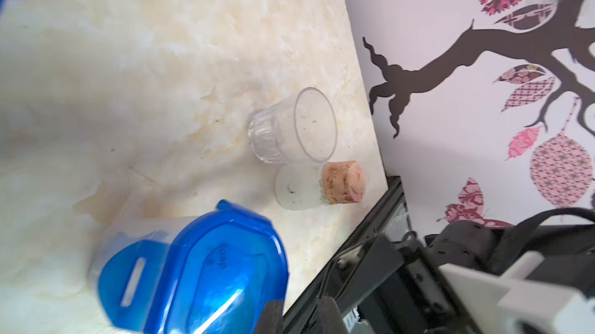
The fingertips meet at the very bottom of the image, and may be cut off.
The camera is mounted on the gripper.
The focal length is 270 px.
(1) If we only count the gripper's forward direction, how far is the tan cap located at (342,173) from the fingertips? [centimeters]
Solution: Approx. 21.3 cm.
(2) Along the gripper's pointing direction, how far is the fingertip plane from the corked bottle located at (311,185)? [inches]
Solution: 9.0 in more.
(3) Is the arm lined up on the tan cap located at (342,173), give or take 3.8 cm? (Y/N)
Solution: N
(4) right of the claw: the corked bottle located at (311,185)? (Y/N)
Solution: Y
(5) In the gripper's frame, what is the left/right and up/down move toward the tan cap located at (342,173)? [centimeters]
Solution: Aligning the claw with the tan cap located at (342,173) in the gripper's frame takes 5.4 cm right and 6.2 cm down.
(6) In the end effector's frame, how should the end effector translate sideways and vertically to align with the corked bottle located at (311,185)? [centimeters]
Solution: Move the gripper 1.8 cm right and 8.6 cm down.
